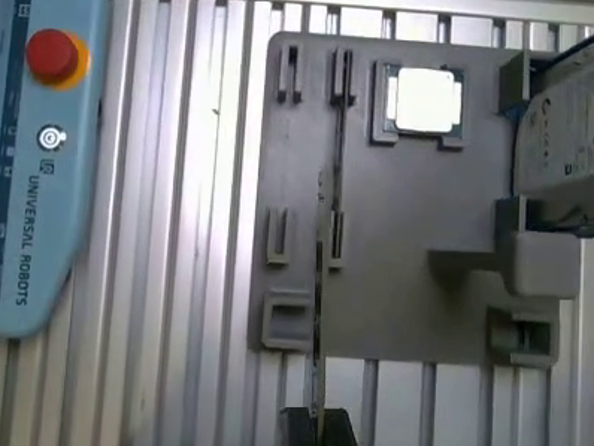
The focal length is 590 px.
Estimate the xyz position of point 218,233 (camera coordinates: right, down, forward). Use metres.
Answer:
(-0.054, 0.007, 0.401)

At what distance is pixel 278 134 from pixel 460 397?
21.6 centimetres

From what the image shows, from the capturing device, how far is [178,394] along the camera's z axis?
393 millimetres

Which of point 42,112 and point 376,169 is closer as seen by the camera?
point 42,112

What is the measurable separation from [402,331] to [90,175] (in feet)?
0.746

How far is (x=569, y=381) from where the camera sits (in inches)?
16.19

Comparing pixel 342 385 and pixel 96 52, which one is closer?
pixel 96 52

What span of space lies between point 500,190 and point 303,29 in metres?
0.177

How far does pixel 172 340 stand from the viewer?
1.295 feet

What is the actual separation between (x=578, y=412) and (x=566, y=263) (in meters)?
0.199

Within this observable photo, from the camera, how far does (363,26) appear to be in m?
0.412

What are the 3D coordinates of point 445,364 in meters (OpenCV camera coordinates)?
(0.100, 0.095, 0.405)

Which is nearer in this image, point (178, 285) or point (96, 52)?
point (96, 52)

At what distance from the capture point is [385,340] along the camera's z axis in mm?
397

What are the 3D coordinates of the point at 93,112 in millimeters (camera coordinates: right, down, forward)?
(-128, -70, 361)

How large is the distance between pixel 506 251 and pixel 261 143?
188 millimetres

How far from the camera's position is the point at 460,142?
0.394 meters

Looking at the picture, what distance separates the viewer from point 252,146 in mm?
404

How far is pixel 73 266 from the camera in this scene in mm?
392

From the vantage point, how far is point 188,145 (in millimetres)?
402

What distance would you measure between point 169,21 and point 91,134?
4.20 inches
